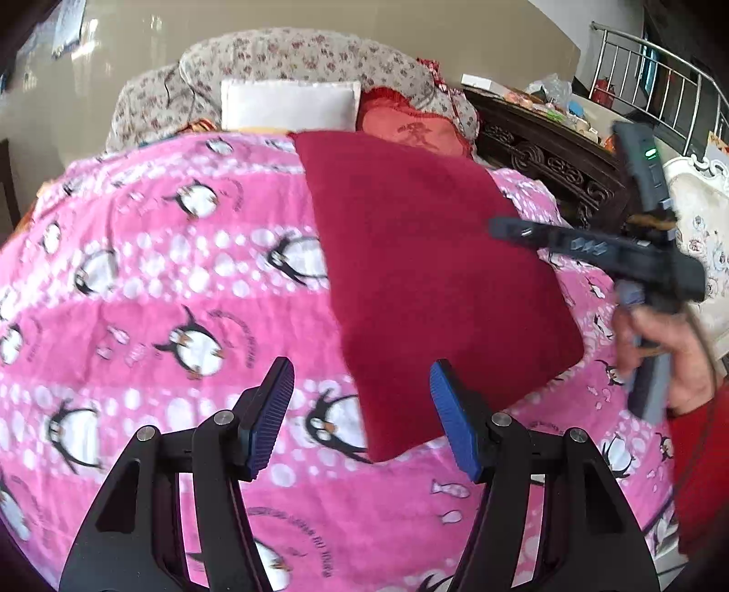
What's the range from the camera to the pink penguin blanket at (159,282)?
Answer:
Estimated at 18.1 centimeters.
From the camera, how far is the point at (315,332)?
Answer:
Its depth is about 20.0 centimeters.
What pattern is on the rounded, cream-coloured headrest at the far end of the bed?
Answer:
A small floral print.
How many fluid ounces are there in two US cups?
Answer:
Two US cups equal 16 US fluid ounces.
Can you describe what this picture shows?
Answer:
A bed with a pink penguin-print cover has a dark red cloth lying on it, with two black gripper jaws in the foreground and a hand holding a black device on the right.
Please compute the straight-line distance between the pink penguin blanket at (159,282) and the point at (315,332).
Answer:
It's about 13.3 centimeters.
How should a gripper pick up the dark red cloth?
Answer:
Pinch it gently by an edge.
